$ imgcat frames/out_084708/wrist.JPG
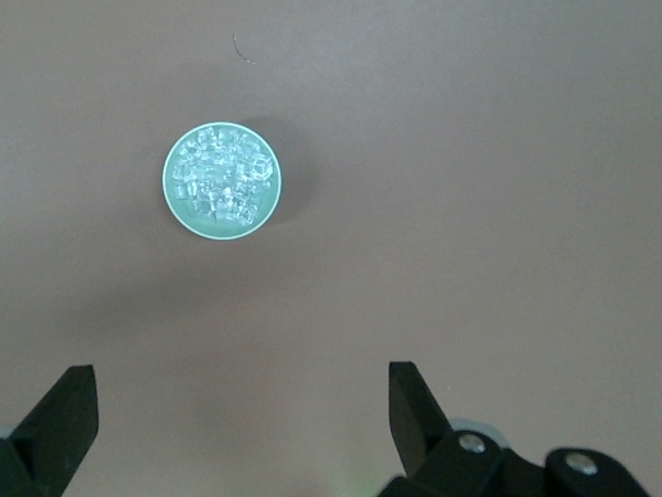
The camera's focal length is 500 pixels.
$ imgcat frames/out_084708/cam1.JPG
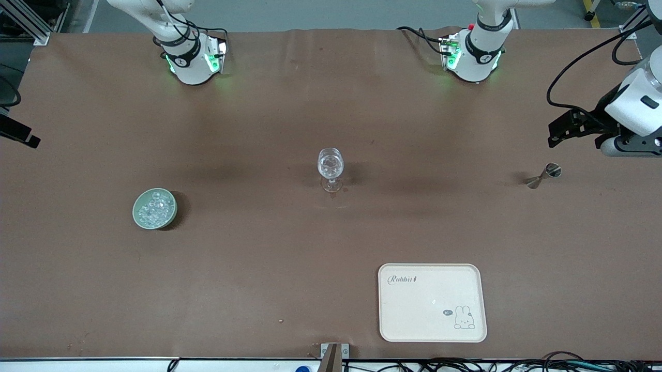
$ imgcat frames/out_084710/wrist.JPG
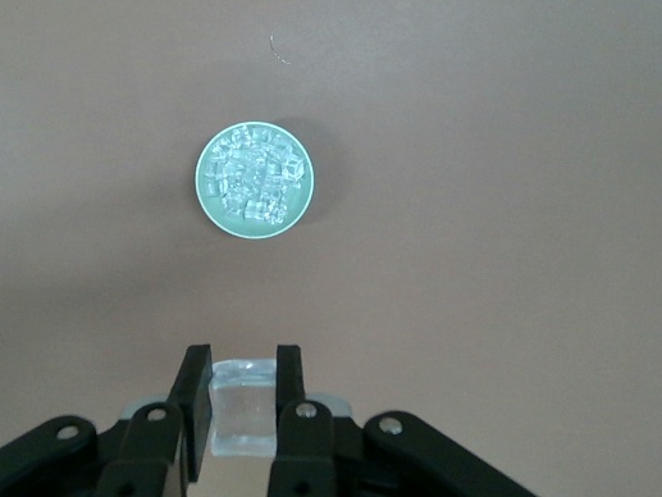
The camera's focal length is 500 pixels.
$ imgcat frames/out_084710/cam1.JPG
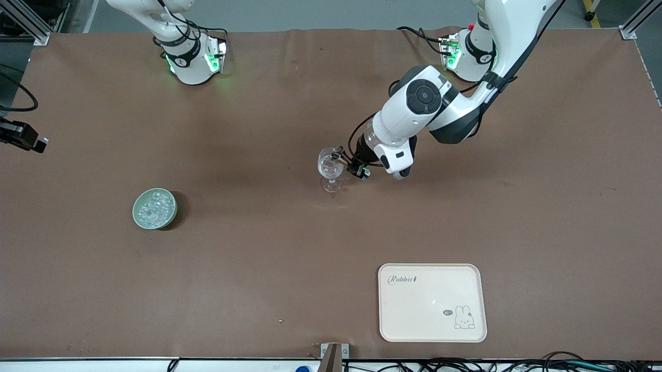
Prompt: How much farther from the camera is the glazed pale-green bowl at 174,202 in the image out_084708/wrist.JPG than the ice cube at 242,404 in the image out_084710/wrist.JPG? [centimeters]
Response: 41.3 centimeters

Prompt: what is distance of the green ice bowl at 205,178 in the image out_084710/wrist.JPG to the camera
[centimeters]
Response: 57.3 centimeters

